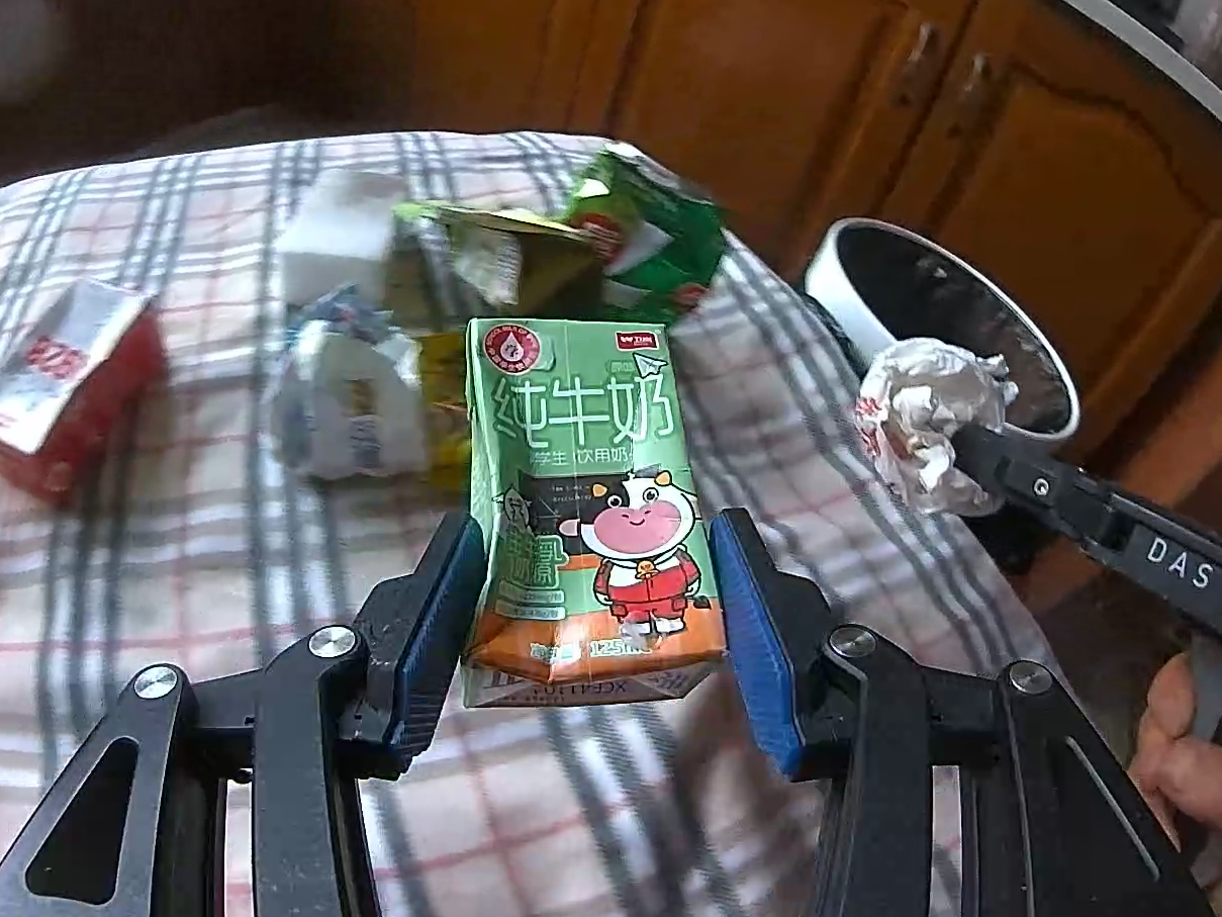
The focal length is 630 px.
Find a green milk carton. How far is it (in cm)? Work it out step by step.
Location: (586, 472)
Endpoints: (469, 512), (700, 512)
Apparent size = 700 - 469 = 231 px
Actual size ≈ 4.5 cm
Distance from the camera = focal length · actual size / apparent size = 630 · 4.5 / 231 = 12.3 cm
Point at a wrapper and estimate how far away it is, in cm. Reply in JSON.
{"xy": [925, 411], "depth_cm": 17.4}
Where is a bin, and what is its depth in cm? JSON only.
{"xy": [945, 310], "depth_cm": 42.5}
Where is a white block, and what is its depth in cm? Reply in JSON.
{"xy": [339, 230], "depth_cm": 25.0}
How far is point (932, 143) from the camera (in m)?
0.624
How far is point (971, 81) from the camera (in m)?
0.556
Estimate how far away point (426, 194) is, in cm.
33.9
